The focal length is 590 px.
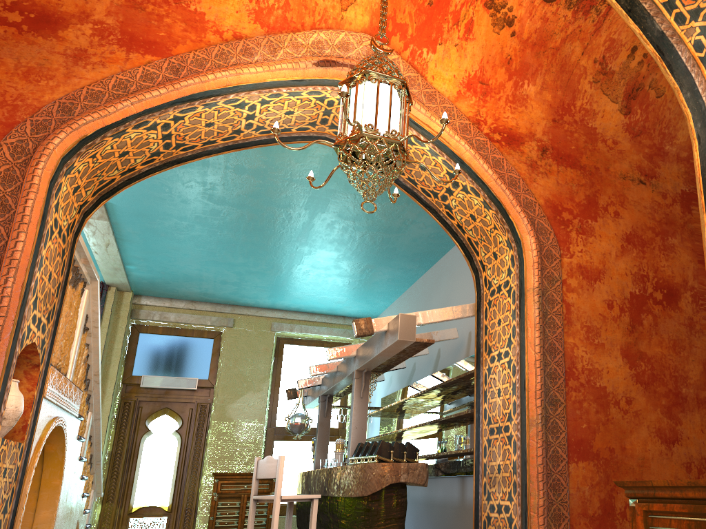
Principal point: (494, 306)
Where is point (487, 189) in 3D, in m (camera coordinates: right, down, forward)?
(-0.09, -1.09, 5.46)

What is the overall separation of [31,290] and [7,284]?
0.31 metres

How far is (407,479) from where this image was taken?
560 centimetres

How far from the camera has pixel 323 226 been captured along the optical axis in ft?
26.4

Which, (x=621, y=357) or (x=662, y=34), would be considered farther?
(x=621, y=357)

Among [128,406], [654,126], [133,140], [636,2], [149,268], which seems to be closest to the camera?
[636,2]

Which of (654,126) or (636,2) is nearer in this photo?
(636,2)

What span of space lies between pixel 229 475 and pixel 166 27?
7944mm

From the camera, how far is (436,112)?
207 inches

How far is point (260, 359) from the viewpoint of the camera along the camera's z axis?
11.5m

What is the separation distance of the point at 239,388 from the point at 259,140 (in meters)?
6.94

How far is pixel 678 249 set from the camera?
6230 mm

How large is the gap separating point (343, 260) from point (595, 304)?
507 centimetres

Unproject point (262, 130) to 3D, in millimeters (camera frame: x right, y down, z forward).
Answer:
(-2171, -1626, 5418)

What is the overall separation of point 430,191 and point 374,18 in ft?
5.47

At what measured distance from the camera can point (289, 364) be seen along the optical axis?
1181 centimetres

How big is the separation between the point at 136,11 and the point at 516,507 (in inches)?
192

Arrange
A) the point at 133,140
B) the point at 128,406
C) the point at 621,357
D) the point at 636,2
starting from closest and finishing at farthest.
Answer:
1. the point at 636,2
2. the point at 133,140
3. the point at 621,357
4. the point at 128,406

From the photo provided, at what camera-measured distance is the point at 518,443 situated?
5044mm

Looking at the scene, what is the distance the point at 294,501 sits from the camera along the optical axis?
579 centimetres

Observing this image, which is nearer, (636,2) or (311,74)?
(636,2)

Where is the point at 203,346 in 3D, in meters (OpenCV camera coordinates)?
(-5.55, 0.77, 11.24)

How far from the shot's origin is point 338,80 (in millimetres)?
5034
